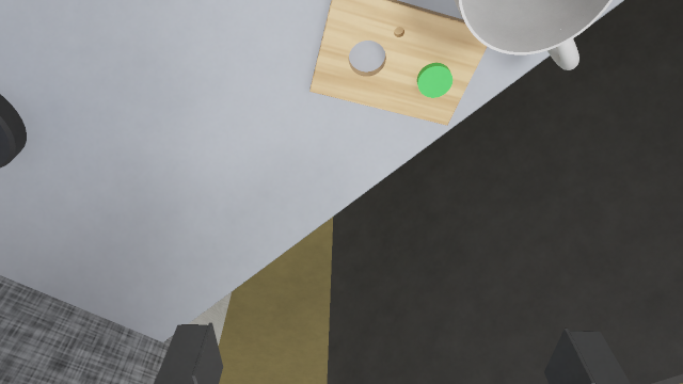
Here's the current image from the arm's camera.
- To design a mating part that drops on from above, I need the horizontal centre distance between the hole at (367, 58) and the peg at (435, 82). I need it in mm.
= 55
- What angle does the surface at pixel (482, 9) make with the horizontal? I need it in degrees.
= 84
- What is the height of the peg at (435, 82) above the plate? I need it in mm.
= 6
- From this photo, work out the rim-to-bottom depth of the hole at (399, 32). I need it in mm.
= 6
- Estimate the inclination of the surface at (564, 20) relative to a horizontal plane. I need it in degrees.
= 89
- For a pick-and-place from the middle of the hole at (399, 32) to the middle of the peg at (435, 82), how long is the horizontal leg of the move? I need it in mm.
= 48
